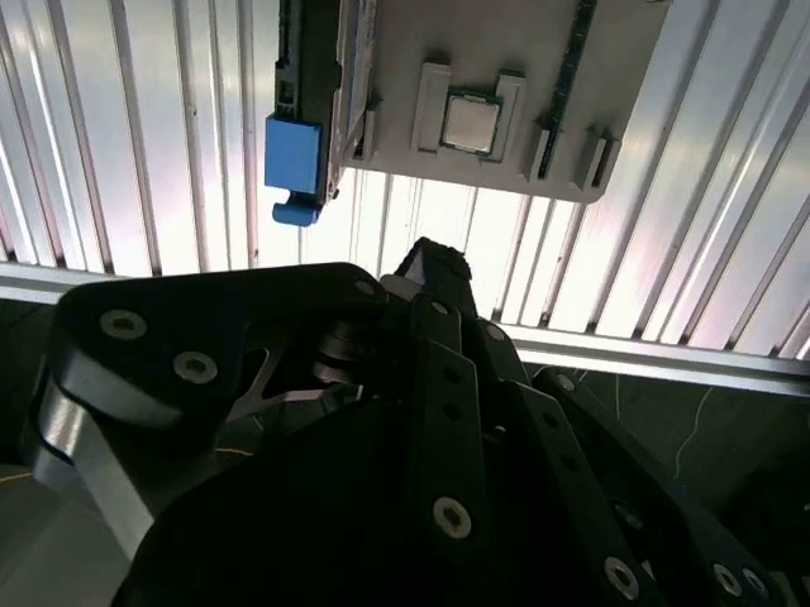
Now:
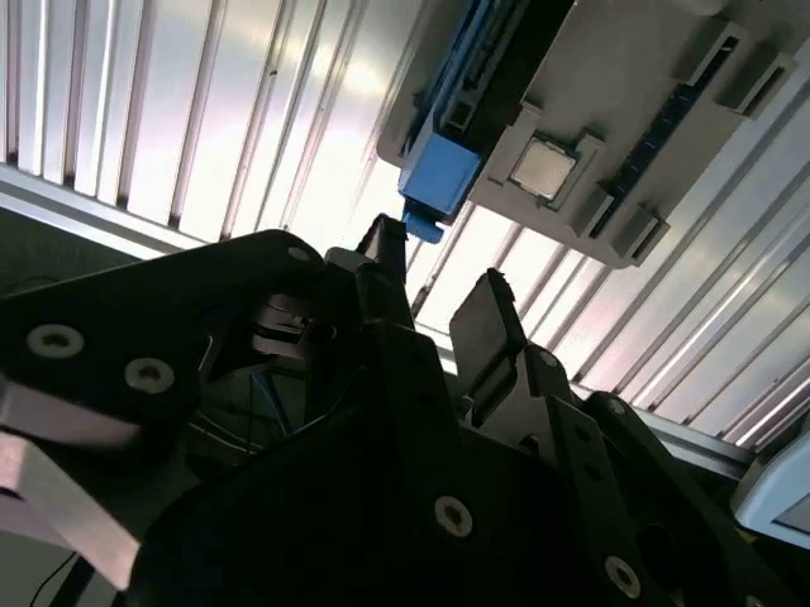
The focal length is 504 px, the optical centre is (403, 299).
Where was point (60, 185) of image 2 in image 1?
[55, 267]
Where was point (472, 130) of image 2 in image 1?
[305, 105]
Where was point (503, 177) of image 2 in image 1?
[434, 144]
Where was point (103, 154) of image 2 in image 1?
[80, 230]
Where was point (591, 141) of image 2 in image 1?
[508, 80]
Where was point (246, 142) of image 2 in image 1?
[193, 182]
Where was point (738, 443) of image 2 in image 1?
[799, 356]
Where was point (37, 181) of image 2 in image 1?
[37, 269]
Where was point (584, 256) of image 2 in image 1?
[550, 199]
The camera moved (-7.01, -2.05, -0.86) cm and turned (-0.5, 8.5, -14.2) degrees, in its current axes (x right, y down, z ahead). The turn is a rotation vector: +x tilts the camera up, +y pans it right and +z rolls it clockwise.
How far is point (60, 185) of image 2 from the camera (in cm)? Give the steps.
Match in image 1: (55, 267)
Lens distortion: small
With the camera's turn undone = (55, 267) rotated by (0.5, -8.5, 14.2) degrees = (-46, 153)
Disparity in x = -46 - 60 = -106 px
Pixels from centre = -46 - 403 = -449 px
Depth = (focal length * move right - pixels from centre * move ahead) / disparity = (504 * (-7.01) - (-449) * (-0.86)) / (-106) = (-3533.04 - 386.14) / (-106) = -3919.18 / (-106) = 37.0 cm
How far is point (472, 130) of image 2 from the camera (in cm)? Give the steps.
Match in image 1: (305, 105)
Lens distortion: small
With the camera's turn undone = (305, 105) rotated by (0.5, -8.5, 14.2) degrees = (279, 65)
Disparity in x = 279 - 472 = -193 px
Pixels from centre = 279 - 403 = -124 px
Depth = (focal length * move right - pixels from centre * move ahead) / disparity = (504 * (-7.01) - (-124) * (-0.86)) / (-193) = (-3533.04 - 106.64) / (-193) = -3639.68 / (-193) = 18.9 cm
